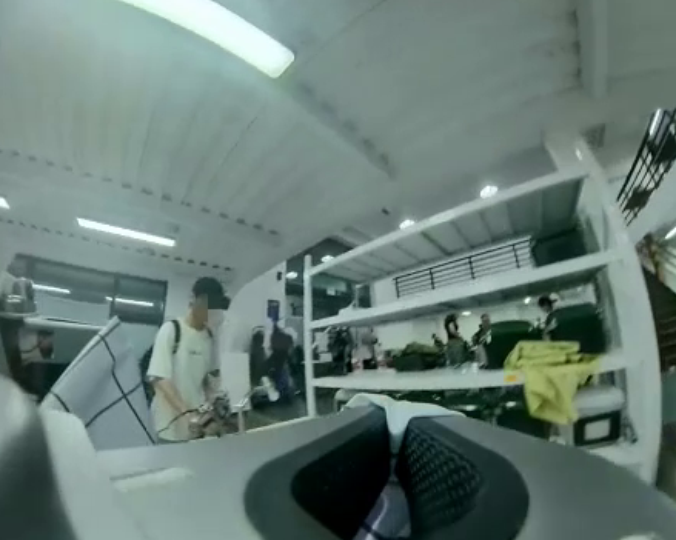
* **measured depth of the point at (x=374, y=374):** 1483mm
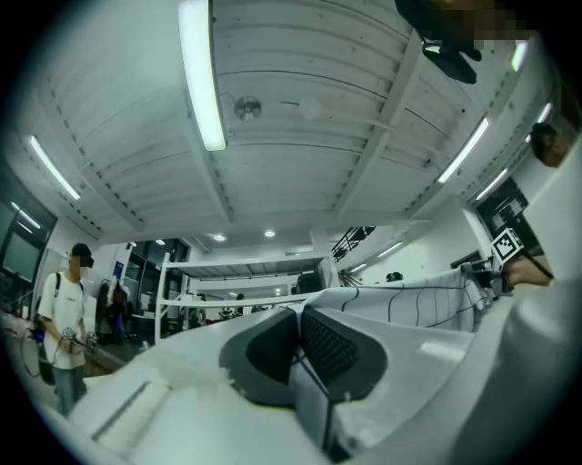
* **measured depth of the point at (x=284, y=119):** 1045mm
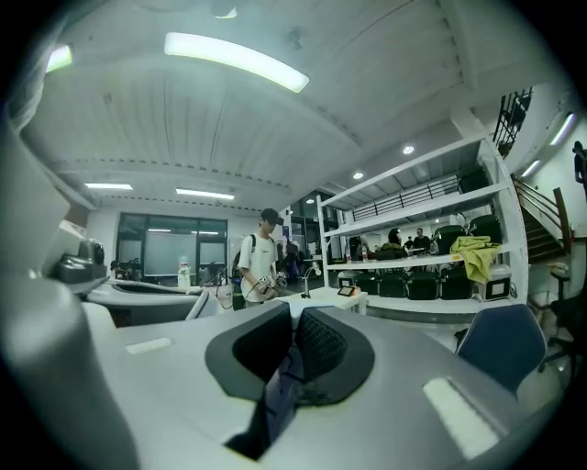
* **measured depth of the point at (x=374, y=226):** 1299mm
